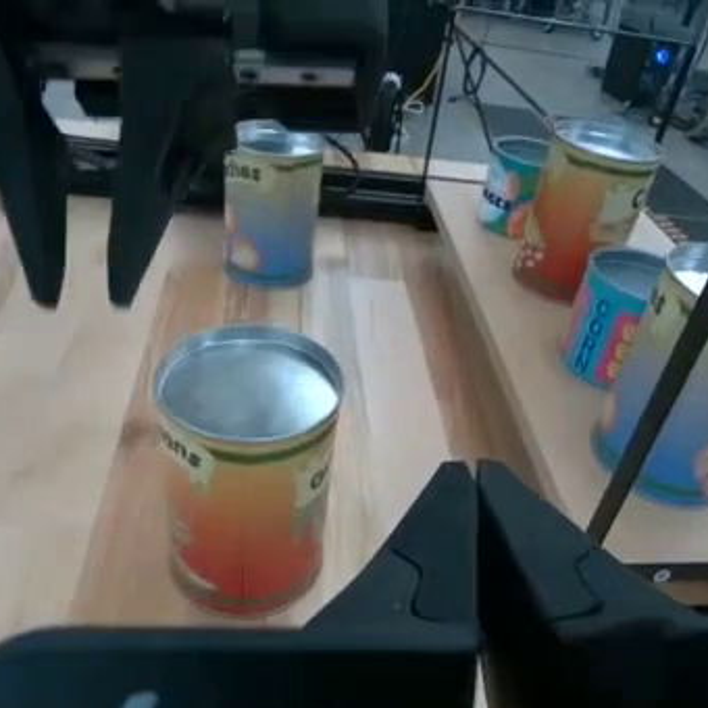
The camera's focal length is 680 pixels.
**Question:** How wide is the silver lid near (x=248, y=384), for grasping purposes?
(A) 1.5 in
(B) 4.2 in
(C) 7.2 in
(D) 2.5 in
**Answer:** D

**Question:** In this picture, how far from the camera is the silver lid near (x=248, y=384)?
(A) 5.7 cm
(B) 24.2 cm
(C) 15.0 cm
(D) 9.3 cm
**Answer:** B

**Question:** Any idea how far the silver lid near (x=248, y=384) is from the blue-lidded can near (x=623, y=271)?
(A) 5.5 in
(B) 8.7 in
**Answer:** B

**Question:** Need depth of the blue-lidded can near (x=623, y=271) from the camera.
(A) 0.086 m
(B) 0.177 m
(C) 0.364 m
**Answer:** C

